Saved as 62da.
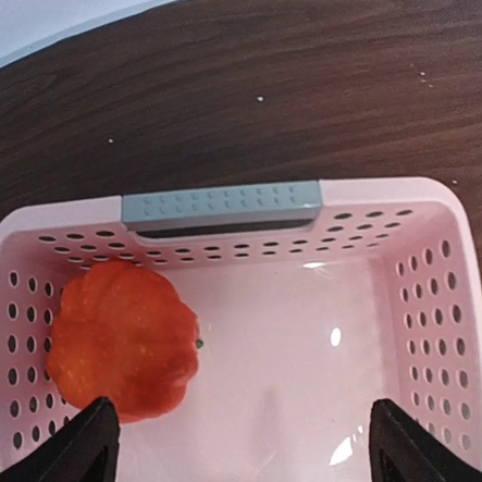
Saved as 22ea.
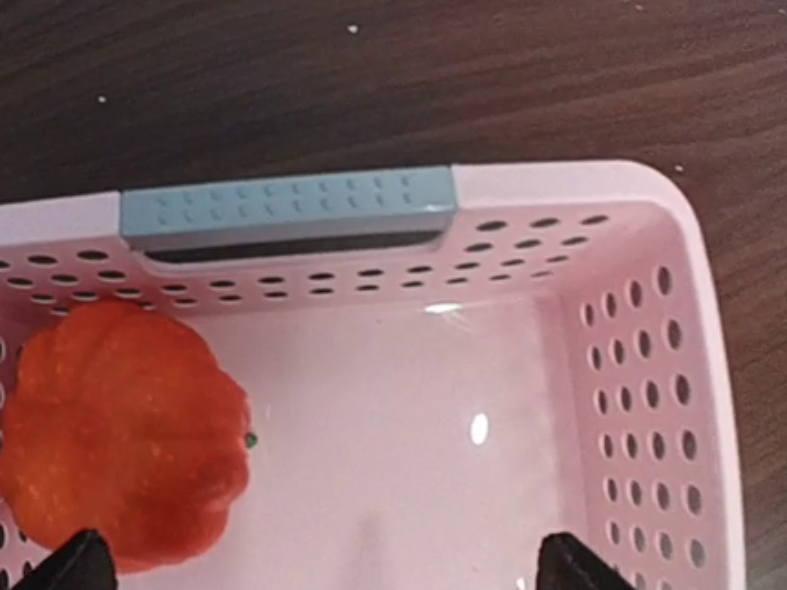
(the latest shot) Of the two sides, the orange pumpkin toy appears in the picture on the left.
